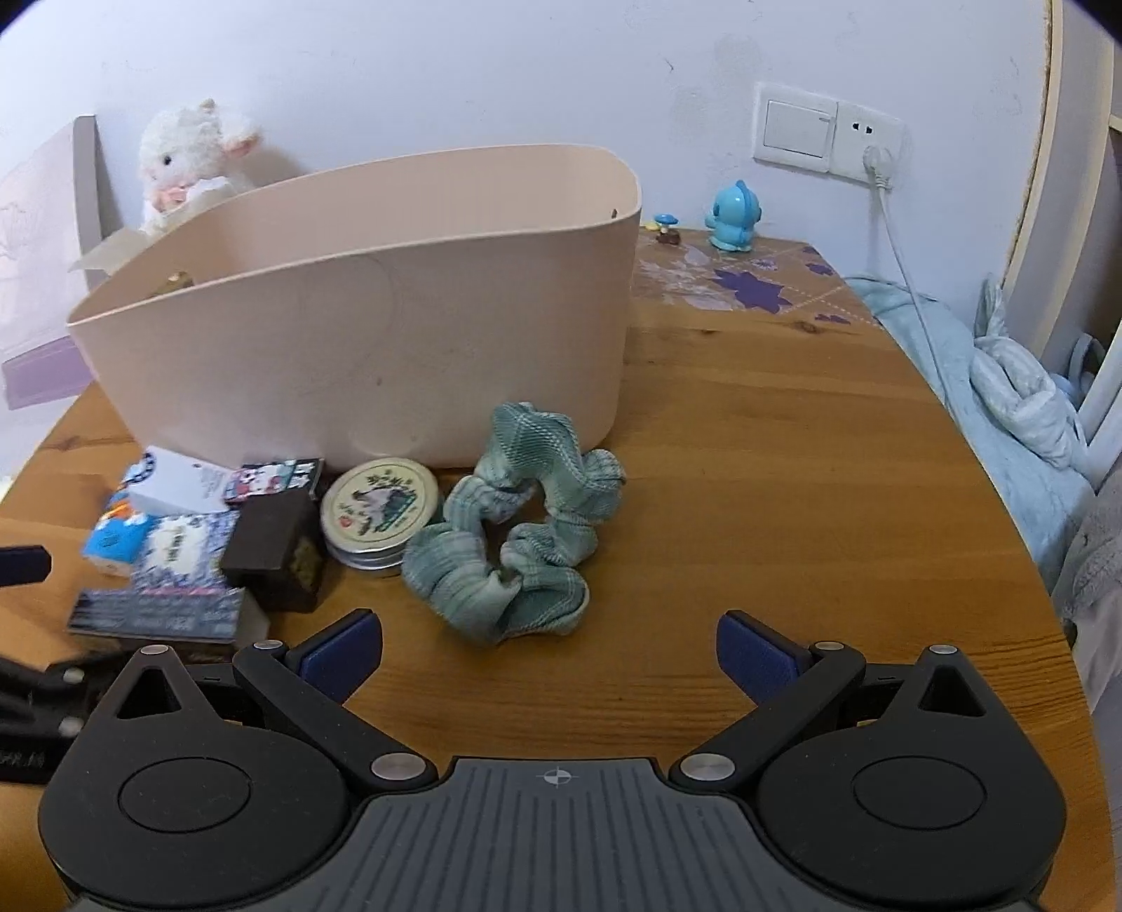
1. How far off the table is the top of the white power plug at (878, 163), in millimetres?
Measured up from the table, the highest point of the white power plug at (878, 163) is at 125 mm.
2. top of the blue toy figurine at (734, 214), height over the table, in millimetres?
Measured up from the table, the highest point of the blue toy figurine at (734, 214) is at 60 mm.
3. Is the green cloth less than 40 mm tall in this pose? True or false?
False.
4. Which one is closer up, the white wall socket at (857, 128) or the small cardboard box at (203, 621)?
Out of the white wall socket at (857, 128) and the small cardboard box at (203, 621), closest to the camera is the small cardboard box.
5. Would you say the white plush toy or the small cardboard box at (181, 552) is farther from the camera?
Of the white plush toy and the small cardboard box at (181, 552), the more remote from the camera is the white plush toy.
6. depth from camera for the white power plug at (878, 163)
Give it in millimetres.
The white power plug at (878, 163) lies at roughly 387 mm from the camera.
